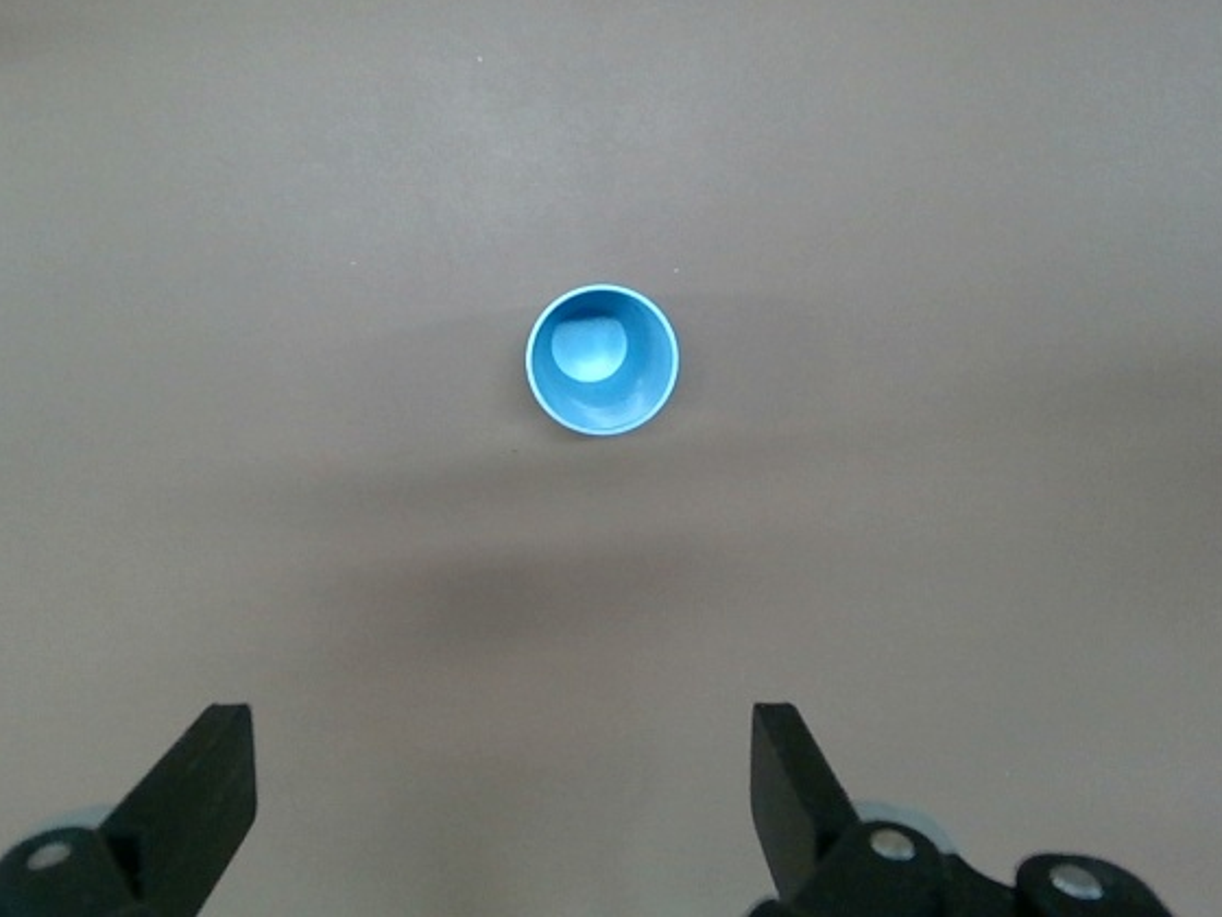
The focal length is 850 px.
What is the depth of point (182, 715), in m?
0.560
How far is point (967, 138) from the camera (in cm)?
52.2
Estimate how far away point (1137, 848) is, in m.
0.609
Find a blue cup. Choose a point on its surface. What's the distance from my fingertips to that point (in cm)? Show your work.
Where the fingertips would meet: at (505, 722), depth ≈ 16.4 cm
Blue cup: at (603, 348), depth ≈ 52.7 cm
Forward = object depth - fingertip depth = 52.7 - 16.4 = 36.3 cm
Right of the fingertips ≈ 3.8 cm
Down from the fingertips ≈ -9.6 cm
Total distance = √(forward² + right² + down²) = √(36.3² + 3.8² + (-9.6)²) = 37.7 cm
